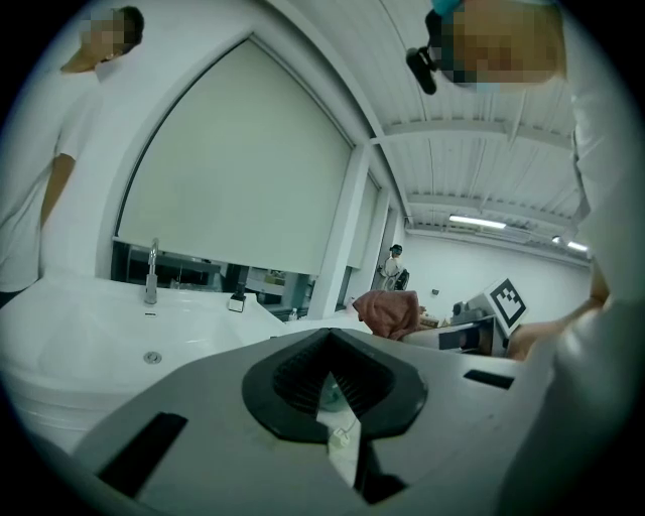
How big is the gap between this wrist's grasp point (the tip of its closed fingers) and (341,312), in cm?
206.3

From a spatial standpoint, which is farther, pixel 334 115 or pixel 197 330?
pixel 334 115

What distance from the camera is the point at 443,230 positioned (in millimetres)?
3367

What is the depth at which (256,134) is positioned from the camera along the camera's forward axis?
0.789 m

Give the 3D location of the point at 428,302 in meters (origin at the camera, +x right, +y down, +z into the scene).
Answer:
(2.693, 1.260, 3.454)

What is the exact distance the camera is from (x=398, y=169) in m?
2.132

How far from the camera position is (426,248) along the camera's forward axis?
370.3 cm

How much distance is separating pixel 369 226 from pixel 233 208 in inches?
81.87

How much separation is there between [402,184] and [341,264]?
197.1 centimetres

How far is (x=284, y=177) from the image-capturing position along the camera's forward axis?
3.394 ft

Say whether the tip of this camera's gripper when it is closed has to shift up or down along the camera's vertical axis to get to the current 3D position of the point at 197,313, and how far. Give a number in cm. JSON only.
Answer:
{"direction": "down", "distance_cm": 18.5}

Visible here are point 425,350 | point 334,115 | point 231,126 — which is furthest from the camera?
point 334,115

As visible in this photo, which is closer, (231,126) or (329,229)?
(231,126)

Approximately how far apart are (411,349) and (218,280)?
157.1cm

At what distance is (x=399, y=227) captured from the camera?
3.241m

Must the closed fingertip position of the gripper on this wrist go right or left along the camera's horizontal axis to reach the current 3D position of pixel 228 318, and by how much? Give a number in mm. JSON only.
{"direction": "left", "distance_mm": 419}

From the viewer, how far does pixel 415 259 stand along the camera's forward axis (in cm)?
378.7

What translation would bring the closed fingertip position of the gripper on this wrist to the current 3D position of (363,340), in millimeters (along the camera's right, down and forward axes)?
(16, 2, -19)

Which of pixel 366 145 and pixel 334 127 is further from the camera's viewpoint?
pixel 366 145

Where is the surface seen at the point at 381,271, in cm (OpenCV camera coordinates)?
(96.6, 29.2, 255.0)

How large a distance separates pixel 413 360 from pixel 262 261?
106.6 cm

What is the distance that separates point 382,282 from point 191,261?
257.4cm

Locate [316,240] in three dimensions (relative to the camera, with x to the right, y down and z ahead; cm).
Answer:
(-8.4, -13.8, 143.4)

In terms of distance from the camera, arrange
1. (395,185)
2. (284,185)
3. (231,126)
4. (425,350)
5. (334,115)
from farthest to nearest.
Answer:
(395,185) > (334,115) > (284,185) > (231,126) > (425,350)

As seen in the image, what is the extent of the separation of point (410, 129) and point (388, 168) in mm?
924

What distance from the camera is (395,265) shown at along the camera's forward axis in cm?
241.6

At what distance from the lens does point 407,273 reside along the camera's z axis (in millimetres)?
2303
